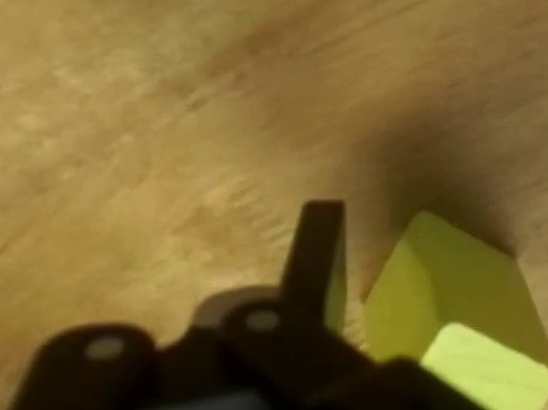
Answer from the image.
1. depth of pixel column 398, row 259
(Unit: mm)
Somewhere near 182 mm.
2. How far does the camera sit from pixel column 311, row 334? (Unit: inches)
Depth: 4.5 in.
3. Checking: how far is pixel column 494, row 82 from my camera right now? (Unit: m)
Roughly 0.165 m from the viewpoint.
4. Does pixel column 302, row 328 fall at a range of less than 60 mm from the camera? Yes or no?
No.
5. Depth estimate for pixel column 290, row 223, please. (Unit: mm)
183 mm or so.
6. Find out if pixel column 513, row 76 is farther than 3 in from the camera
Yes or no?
Yes.
